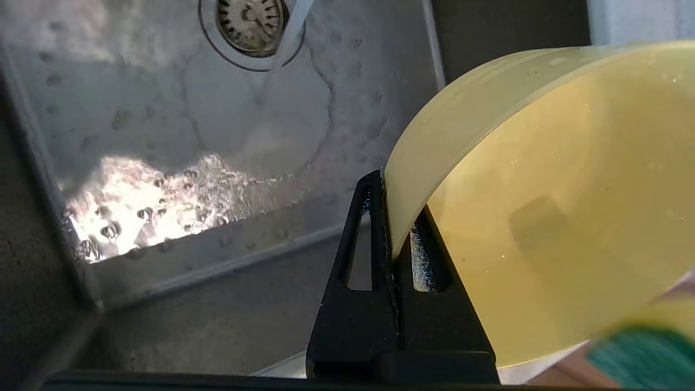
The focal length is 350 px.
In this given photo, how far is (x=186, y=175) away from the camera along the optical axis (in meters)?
0.382

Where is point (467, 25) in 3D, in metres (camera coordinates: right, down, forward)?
(0.138, -0.202, 0.408)

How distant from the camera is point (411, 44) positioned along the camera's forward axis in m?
0.461

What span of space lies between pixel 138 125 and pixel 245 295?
0.207 m

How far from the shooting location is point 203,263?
39.4 cm

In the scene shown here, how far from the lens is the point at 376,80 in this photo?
17.92 inches

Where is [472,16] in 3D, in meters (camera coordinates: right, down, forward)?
(0.142, -0.209, 0.400)

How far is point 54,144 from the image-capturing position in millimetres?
333

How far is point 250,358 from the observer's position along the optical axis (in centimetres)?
26.7

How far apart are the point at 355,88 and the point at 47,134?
0.326 metres

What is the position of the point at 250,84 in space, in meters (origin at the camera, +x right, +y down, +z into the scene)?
(-0.112, -0.132, 0.406)

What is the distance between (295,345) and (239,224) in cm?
18.0

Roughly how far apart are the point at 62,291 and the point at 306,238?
24.2 cm

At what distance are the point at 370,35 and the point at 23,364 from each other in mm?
457

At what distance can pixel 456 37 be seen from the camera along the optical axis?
16.79 inches

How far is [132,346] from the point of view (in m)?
0.304

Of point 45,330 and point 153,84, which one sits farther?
point 153,84

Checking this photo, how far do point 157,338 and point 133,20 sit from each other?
1.021 feet

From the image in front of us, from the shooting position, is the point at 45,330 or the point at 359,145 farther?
the point at 359,145

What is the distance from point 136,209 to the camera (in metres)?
0.365
